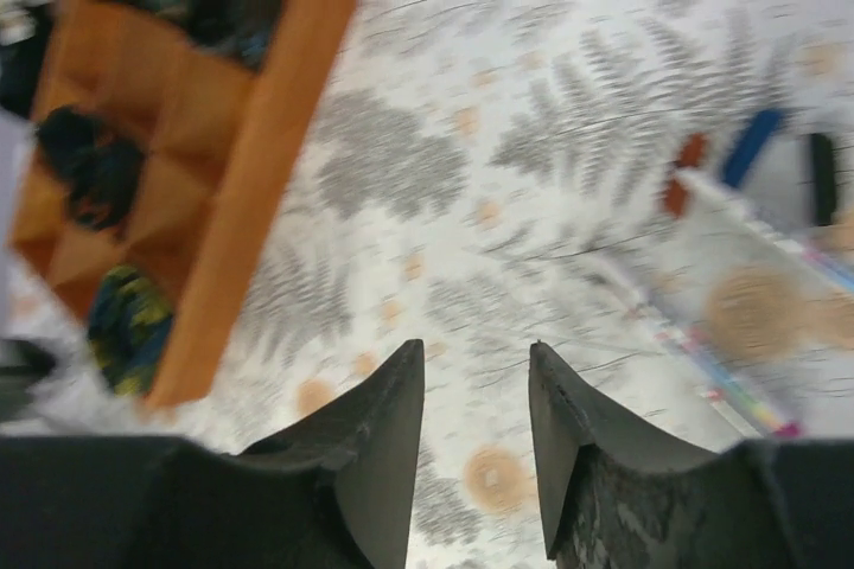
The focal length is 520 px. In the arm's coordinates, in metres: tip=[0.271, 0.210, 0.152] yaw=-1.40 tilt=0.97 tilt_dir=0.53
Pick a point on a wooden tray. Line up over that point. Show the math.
Wooden tray: at (214, 115)
Where the gripper would land: (602, 322)
Gap right in the image ~ -0.296 m
Gap up in the image ~ 0.153 m
Image right, in the arm's axes = (cos(yaw), sin(yaw)) = (cos(-1.40), sin(-1.40)) = (0.170, -0.985)
Image up, in the arm's axes = (-sin(yaw), cos(yaw)) = (0.985, 0.170)
Move = gap right * image right + gap up * image up = -0.296 * (0.170, -0.985) + 0.153 * (0.985, 0.170) = (0.100, 0.318) m
Target = tip + move = (0.271, 0.210) + (0.100, 0.318) = (0.371, 0.528) m
Distance to move = sqrt(0.100**2 + 0.318**2) = 0.333 m
Lined up before the move (within 0.02 m)? 0.333 >= 0.02, so no
